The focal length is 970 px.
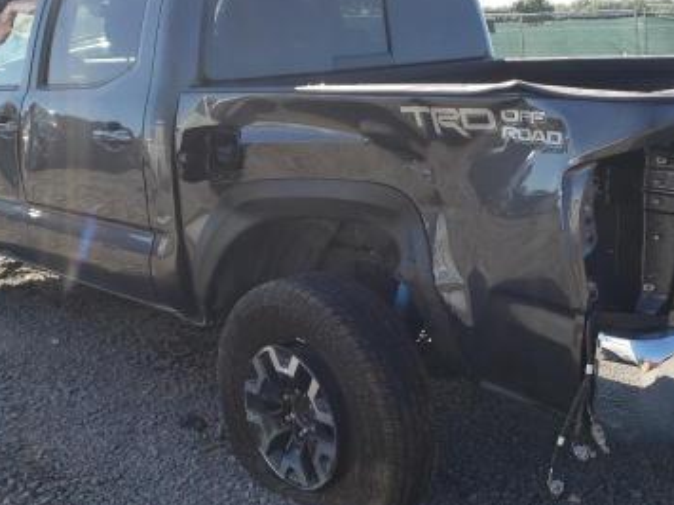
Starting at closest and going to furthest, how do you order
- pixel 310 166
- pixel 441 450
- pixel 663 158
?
pixel 663 158, pixel 310 166, pixel 441 450

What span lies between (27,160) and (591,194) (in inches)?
114

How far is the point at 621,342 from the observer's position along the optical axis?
239cm

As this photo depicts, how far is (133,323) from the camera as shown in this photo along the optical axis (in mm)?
5382

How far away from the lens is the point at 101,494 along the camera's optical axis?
138 inches

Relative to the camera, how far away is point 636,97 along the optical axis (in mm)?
2300

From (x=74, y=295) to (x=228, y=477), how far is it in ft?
8.95

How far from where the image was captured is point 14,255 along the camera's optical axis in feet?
16.1

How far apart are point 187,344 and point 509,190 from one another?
111 inches

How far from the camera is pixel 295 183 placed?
3160 millimetres

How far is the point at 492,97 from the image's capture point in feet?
8.32

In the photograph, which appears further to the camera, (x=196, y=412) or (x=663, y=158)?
(x=196, y=412)

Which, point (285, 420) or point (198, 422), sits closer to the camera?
point (285, 420)

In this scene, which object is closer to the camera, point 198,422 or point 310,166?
point 310,166

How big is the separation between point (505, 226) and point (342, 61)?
173 centimetres

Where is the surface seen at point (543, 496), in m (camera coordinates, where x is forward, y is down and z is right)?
(3.37, 0.86, 0.73)

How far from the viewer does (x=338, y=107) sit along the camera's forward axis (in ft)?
9.75

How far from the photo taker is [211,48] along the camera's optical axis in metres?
3.66

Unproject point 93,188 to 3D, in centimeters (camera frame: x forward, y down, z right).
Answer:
(404, -26, -100)

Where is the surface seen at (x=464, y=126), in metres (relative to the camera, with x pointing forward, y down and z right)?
(2.62, -0.34, 0.34)

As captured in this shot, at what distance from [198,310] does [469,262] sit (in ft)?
4.57

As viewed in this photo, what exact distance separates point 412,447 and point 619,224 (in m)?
0.95

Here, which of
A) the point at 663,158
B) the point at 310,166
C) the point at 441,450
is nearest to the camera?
the point at 663,158
